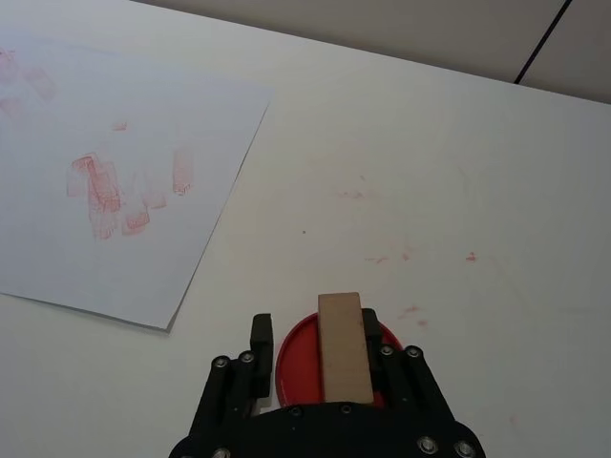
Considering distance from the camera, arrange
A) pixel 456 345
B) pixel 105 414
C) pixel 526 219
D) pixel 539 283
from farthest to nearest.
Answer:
pixel 526 219 → pixel 539 283 → pixel 456 345 → pixel 105 414

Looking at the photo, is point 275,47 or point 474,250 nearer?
point 474,250

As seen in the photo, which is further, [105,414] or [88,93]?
[88,93]

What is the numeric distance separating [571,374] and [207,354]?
0.192 meters

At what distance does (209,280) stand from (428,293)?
126 mm

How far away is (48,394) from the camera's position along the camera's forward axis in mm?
177

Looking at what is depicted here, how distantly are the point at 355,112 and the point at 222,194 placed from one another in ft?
0.422

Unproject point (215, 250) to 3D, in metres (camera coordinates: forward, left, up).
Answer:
(0.224, 0.053, -0.013)

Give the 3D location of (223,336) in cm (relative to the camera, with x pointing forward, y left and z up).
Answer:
(19.7, 4.2, -5.6)

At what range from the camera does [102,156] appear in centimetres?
25.6

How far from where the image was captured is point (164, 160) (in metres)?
0.258

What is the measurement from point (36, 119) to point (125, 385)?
0.681 ft

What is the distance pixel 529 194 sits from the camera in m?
0.266

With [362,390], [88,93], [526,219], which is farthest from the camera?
[88,93]

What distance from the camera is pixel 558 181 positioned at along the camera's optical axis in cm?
27.4

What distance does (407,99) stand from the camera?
0.310 metres

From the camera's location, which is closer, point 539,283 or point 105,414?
point 105,414

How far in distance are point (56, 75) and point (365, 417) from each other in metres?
0.334

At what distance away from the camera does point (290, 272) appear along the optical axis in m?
0.220

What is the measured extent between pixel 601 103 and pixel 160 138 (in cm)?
37.2

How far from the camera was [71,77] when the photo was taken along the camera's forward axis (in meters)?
0.295

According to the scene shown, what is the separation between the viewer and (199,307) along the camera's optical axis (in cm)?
20.5

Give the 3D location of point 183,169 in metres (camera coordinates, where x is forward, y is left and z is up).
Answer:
(0.255, 0.081, 0.041)
